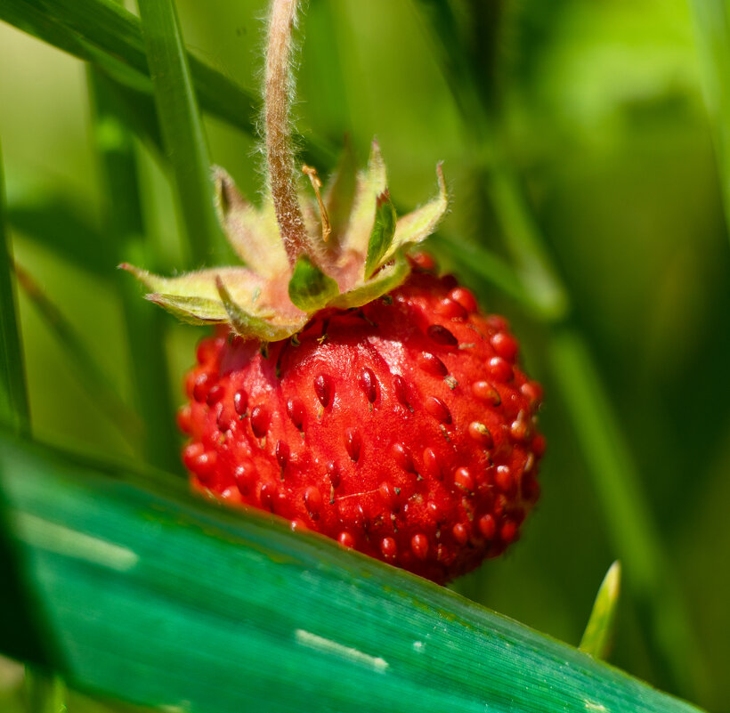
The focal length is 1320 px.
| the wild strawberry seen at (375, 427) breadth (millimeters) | 11 |
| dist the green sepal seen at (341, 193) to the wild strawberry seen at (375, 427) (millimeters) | 9 |
